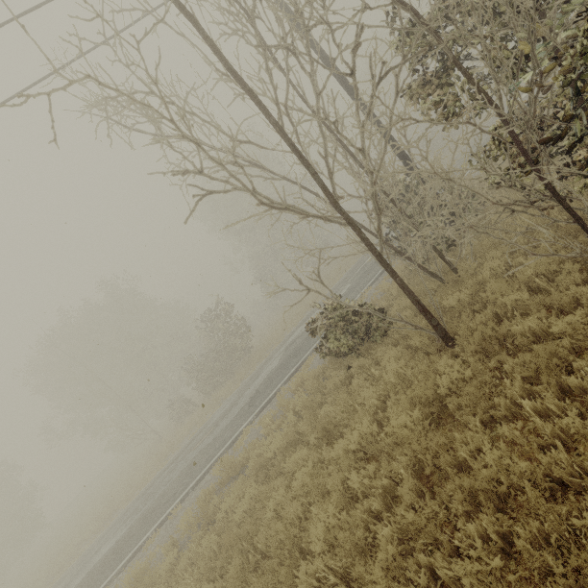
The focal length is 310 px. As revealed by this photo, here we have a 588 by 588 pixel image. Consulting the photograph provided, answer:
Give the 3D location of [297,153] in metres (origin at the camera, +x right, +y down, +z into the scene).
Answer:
(0.06, -2.58, 5.69)

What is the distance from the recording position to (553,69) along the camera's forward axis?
383 centimetres

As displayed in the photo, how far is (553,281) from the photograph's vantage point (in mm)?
5926

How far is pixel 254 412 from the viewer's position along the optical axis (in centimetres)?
1247

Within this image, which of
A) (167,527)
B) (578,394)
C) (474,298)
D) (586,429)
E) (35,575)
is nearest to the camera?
(586,429)

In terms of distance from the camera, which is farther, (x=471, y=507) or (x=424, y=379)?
(x=424, y=379)

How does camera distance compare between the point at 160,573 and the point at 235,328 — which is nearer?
the point at 160,573

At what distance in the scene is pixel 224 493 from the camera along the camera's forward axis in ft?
28.6

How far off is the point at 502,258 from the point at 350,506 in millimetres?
6220

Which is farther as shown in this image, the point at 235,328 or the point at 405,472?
the point at 235,328

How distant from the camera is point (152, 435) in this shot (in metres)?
32.3

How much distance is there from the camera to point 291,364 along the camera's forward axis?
13858mm

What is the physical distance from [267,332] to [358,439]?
23.0m

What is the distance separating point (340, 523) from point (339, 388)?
13.2ft

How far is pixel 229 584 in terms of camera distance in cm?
526

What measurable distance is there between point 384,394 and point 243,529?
4083mm

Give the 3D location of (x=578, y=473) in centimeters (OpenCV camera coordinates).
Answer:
(300, 190, 328)

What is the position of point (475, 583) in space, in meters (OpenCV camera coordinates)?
(1.67, 2.68, 2.85)

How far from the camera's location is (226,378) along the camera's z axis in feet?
78.7

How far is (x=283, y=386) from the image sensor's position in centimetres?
1240

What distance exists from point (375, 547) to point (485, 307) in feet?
16.6

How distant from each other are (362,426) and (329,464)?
50.3 inches

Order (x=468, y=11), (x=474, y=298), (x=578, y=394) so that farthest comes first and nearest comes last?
1. (x=474, y=298)
2. (x=468, y=11)
3. (x=578, y=394)
